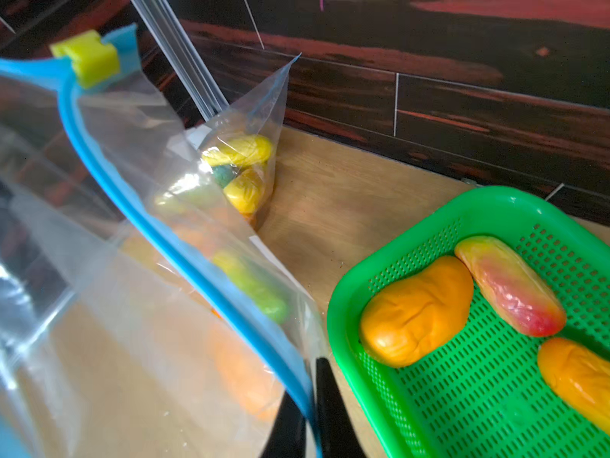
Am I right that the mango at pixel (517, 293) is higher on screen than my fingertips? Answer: yes
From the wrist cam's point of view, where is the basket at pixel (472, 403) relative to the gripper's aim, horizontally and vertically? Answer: right: 0.178 m, down: 0.193 m
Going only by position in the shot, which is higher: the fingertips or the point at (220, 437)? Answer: the fingertips
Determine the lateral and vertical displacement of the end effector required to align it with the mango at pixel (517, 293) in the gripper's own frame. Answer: right: 0.222 m, down: 0.090 m
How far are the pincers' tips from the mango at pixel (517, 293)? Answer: 0.283 m
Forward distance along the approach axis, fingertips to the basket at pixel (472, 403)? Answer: 0.106 m
